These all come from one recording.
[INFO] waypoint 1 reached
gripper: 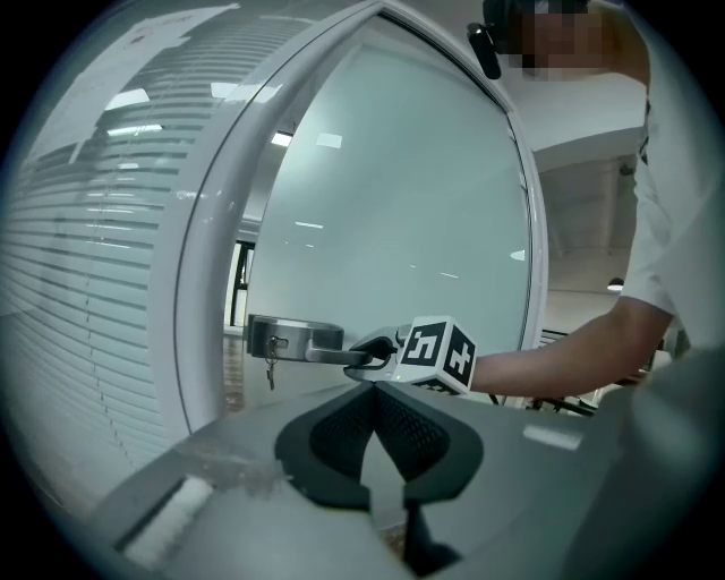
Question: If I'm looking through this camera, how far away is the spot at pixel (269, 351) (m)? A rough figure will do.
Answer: about 0.19 meters

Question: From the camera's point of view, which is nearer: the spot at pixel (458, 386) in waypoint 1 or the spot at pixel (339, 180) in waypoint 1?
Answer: the spot at pixel (458, 386) in waypoint 1

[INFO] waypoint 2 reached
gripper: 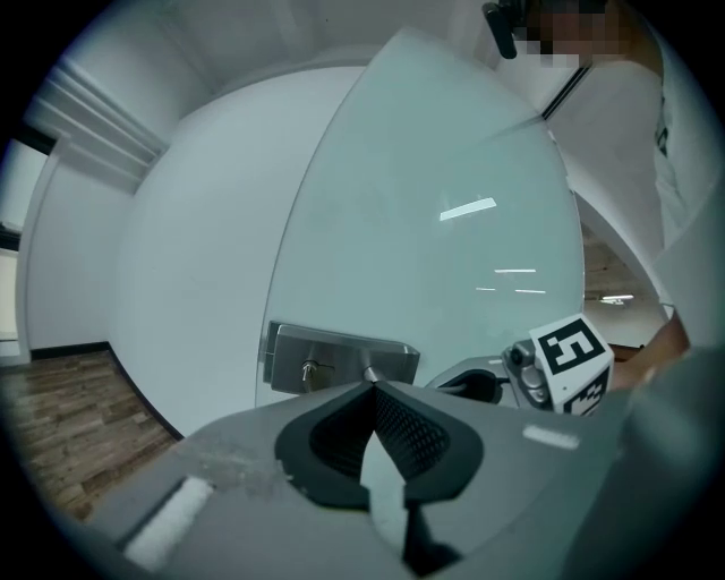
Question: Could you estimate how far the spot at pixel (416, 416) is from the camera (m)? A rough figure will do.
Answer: about 0.07 meters

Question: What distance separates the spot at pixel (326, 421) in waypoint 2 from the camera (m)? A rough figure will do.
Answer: about 0.06 meters

